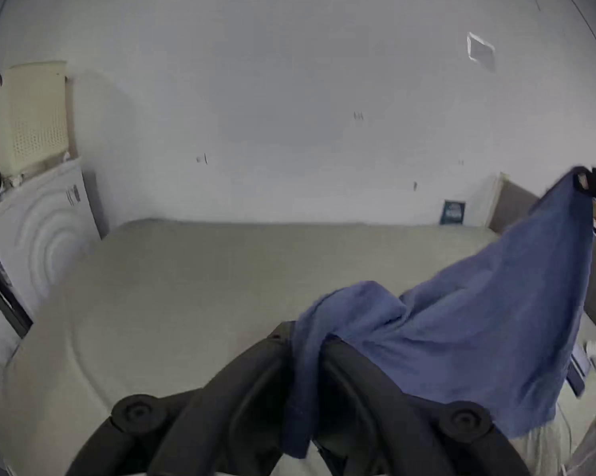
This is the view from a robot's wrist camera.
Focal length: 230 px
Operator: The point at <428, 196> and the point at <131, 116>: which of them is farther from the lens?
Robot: the point at <428, 196>
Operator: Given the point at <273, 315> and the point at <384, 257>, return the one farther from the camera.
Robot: the point at <384, 257>
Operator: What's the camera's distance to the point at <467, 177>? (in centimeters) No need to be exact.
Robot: roughly 98 cm
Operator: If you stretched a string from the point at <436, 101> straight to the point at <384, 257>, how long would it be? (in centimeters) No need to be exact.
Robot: roughly 76 cm
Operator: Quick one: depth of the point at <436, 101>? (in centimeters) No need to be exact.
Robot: roughly 78 cm
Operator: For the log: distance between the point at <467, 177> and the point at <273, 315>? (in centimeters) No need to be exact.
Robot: roughly 119 cm
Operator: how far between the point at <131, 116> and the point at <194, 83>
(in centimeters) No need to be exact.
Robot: roughly 33 cm
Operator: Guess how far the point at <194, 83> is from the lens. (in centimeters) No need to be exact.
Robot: roughly 69 cm
